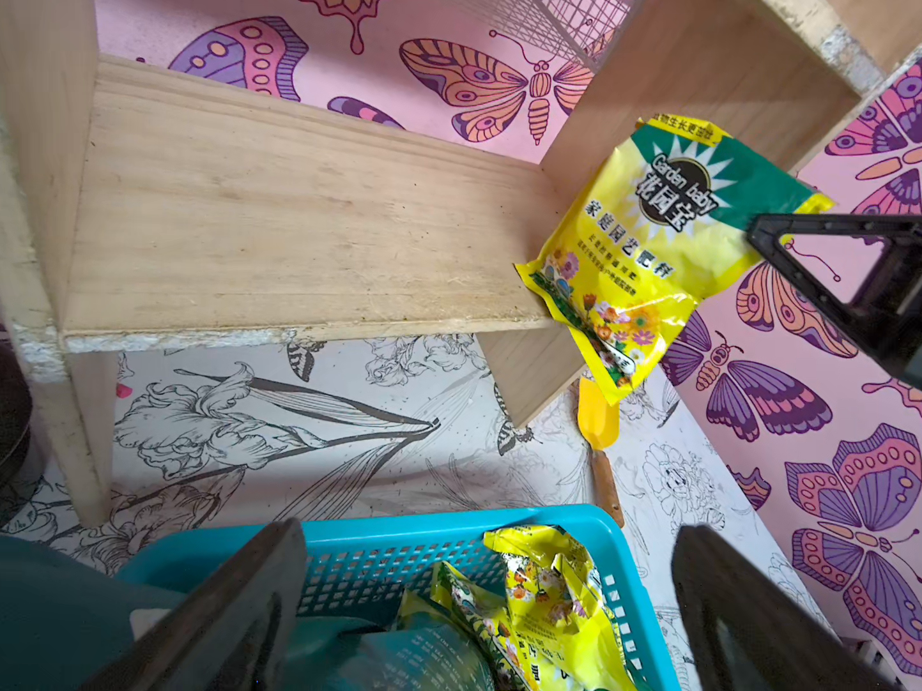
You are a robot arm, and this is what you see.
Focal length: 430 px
For alignment with the blue basket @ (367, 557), what lateral step should the arm take, in millimetres? Roughly is fine. Digits only. Positive means right.
Answer:
-80
How far in front of the end effector tip, along its axis, is the blue basket, in millimetres? Roughly is fine. Digits only.
Answer:
117
The blue basket: how far above or below the gripper axis, as the wrist camera sees it, in millimetres? Roughly is fine. Digits only. Positive means up.
Answer:
-174
